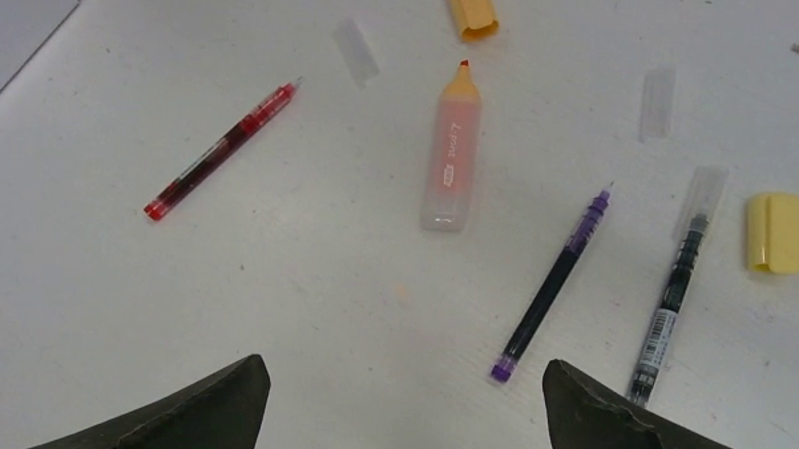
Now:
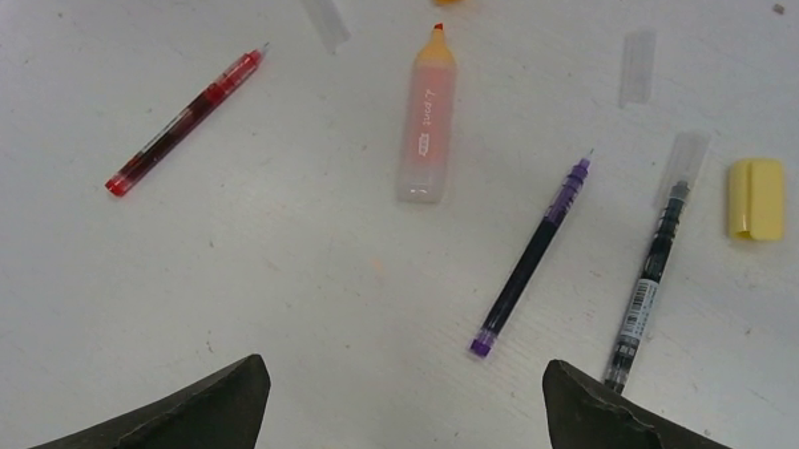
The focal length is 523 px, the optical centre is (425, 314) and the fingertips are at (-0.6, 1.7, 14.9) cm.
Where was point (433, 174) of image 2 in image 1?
[457, 204]
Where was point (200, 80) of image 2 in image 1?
[236, 111]
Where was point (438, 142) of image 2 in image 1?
[462, 173]
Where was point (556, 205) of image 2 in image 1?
[577, 235]
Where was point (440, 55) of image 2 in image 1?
[466, 90]
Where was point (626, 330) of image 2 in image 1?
[645, 359]
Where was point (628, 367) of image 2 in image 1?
[647, 395]
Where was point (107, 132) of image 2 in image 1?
[147, 159]
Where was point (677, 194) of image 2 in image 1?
[696, 226]
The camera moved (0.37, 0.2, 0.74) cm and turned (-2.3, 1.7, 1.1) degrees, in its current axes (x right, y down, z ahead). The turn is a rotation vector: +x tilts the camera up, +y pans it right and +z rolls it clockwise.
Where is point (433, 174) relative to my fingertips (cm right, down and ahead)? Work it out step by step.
Same point in image 1: (457, 204)
Lens distortion: small
Corrected for the turn = (457, 204) rotated by (2.3, -1.7, -1.1) degrees = (439, 182)
Disparity in y = 182 - 174 = 8 px, too small to triangulate
Estimated depth ≈ 27.1 cm
Right of the camera = (x - centre x) · depth / focal length = (433 - 425) · 27.1 / 523 = 0.4 cm
Down from the camera = (y - centre y) · depth / focal length = (174 - 314) · 27.1 / 523 = -7.3 cm
From the fingertips = (right, down, depth) - fingertips = (0.4, -7.3, 27.1) - (-0.6, 1.7, 14.9) = (1.0, -9.0, 12.2) cm
Is that point where the fingertips would close? no
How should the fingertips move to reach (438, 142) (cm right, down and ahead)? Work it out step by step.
Same point in image 1: (462, 173)
Lens distortion: small
Corrected for the turn = (462, 173) rotated by (2.3, -1.7, -1.1) degrees = (444, 150)
Disparity in y = 150 - 142 = 8 px, too small to triangulate
Estimated depth ≈ 27.1 cm
Right of the camera = (x - centre x) · depth / focal length = (438 - 425) · 27.1 / 523 = 0.7 cm
Down from the camera = (y - centre y) · depth / focal length = (142 - 314) · 27.1 / 523 = -8.9 cm
From the fingertips = (right, down, depth) - fingertips = (0.7, -8.9, 27.1) - (-0.6, 1.7, 14.9) = (1.3, -10.6, 12.2) cm
Is that point where the fingertips would close? no
